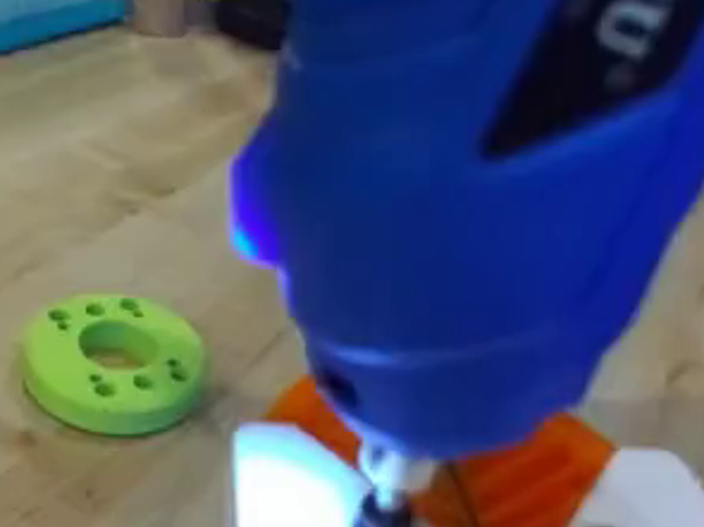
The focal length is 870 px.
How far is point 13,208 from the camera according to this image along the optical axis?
518 millimetres

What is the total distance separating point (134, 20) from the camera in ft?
2.780

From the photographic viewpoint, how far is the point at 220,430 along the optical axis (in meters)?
0.402

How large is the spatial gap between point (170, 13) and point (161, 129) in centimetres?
22.8

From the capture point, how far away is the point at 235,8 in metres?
0.887

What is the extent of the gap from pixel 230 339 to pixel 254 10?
0.508 meters

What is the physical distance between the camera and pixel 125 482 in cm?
35.8

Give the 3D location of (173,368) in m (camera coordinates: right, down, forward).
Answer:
(-0.085, 0.050, 0.405)

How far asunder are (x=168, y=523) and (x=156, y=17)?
61.5 cm

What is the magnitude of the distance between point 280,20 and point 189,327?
0.520 m

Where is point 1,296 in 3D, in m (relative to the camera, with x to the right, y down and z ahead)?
(-0.187, 0.017, 0.441)

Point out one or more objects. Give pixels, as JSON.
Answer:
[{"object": "screw", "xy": [385, 523]}]

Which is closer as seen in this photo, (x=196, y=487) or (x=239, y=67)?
(x=196, y=487)

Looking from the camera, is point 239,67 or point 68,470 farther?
point 239,67

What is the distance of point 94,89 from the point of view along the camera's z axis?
2.298 feet

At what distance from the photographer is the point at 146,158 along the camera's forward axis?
62.0 cm

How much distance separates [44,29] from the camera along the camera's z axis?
0.751 m
